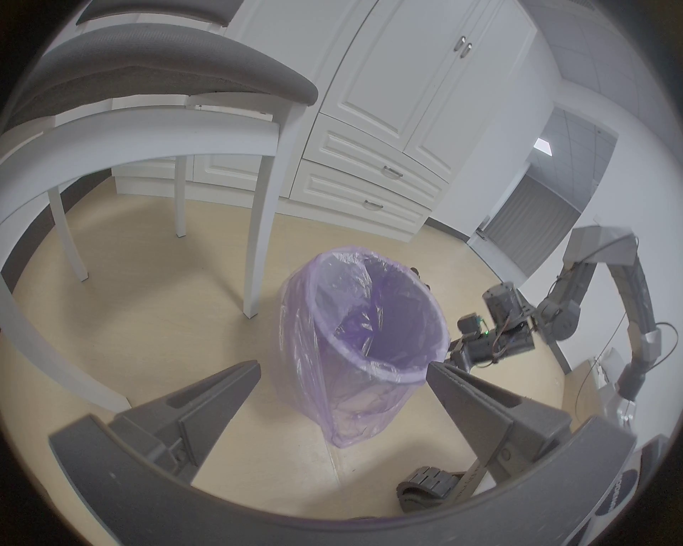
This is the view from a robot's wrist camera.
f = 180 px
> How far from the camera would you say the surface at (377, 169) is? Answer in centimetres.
73.2 cm
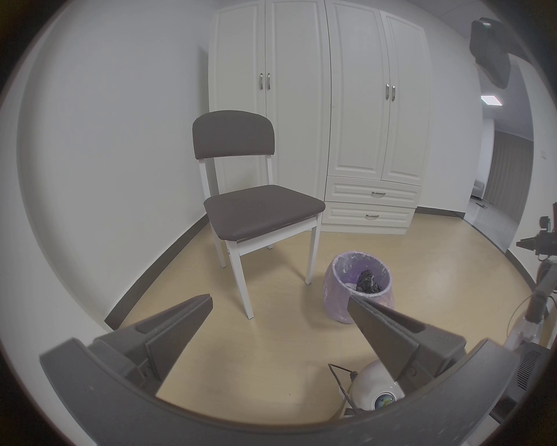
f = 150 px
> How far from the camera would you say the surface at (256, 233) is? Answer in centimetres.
38.3 cm
